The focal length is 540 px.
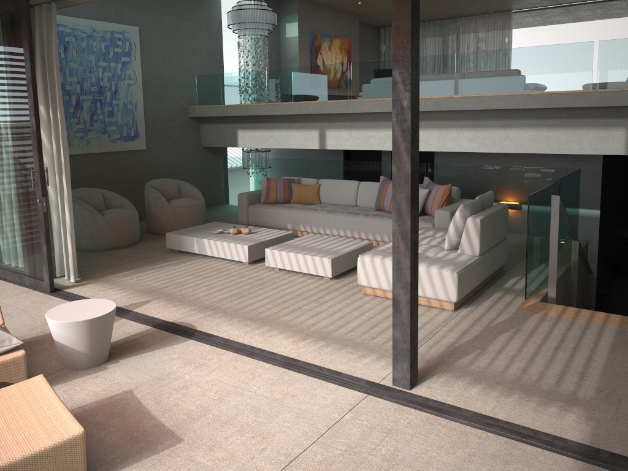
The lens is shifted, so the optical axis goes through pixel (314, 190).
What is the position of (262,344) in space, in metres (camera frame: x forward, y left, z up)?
(4.15, 0.39, -1.19)

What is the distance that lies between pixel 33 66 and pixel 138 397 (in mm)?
3476

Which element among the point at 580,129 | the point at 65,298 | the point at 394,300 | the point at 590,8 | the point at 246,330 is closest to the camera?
the point at 394,300

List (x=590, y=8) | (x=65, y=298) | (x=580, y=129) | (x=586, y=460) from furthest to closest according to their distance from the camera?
(x=590, y=8), (x=580, y=129), (x=65, y=298), (x=586, y=460)

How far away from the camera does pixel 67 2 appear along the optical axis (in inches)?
221

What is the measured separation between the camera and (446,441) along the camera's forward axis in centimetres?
290

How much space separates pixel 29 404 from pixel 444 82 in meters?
6.23

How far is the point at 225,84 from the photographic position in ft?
32.1

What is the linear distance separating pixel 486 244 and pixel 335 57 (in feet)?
28.8

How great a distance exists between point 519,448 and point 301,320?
217cm

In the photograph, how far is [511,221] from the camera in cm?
775

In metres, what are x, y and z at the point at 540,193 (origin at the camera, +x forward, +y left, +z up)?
(5.26, -2.20, -0.03)

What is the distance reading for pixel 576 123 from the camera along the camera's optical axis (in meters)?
6.66

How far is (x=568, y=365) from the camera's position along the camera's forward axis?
370cm

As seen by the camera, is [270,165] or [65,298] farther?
[270,165]

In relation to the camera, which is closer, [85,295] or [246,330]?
[246,330]

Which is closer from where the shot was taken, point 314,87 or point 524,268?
point 524,268

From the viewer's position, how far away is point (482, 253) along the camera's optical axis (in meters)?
5.22

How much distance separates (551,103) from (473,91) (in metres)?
1.07

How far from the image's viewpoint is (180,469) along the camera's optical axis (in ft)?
8.92

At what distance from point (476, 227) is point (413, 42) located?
2499 millimetres

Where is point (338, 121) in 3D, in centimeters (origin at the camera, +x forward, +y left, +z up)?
(861, -38, 108)

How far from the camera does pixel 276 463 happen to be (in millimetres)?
2749
